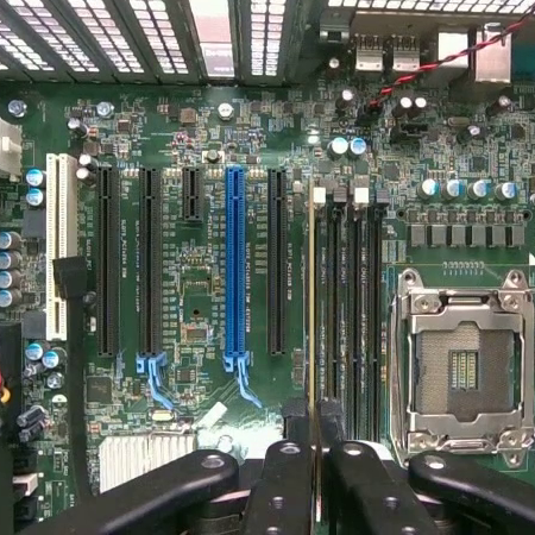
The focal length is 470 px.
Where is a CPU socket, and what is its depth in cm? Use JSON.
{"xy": [461, 344], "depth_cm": 23.6}
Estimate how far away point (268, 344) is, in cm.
23.0
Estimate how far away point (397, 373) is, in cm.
23.4
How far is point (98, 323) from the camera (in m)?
0.218
